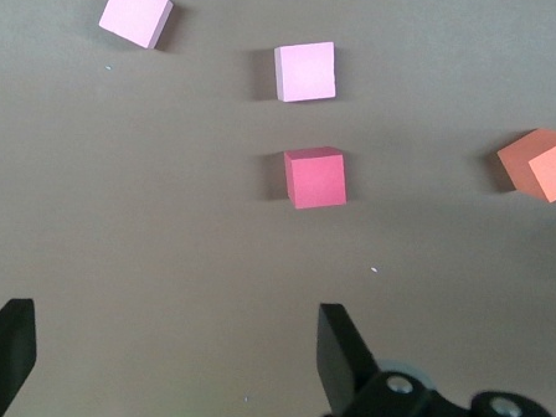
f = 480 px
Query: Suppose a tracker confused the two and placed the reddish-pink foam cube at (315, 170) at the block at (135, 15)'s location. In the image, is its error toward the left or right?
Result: Left
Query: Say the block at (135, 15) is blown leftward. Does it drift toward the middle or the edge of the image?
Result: The edge
